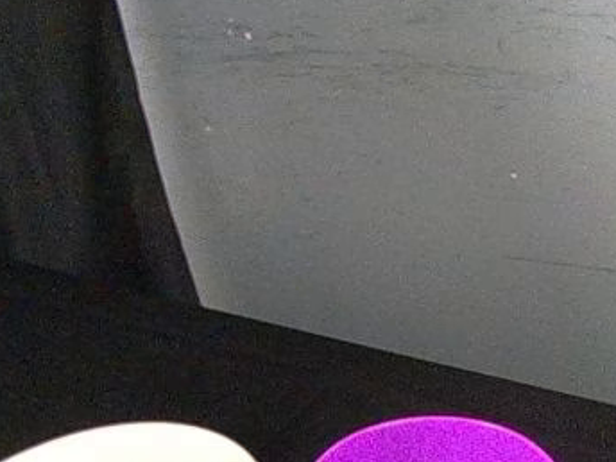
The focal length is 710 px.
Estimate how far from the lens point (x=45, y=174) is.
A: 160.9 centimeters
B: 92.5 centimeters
B: 92.5 centimeters
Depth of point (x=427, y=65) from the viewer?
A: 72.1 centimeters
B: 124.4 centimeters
A: 72.1 centimeters
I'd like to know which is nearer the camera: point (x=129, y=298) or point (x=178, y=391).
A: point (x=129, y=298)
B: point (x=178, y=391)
B: point (x=178, y=391)
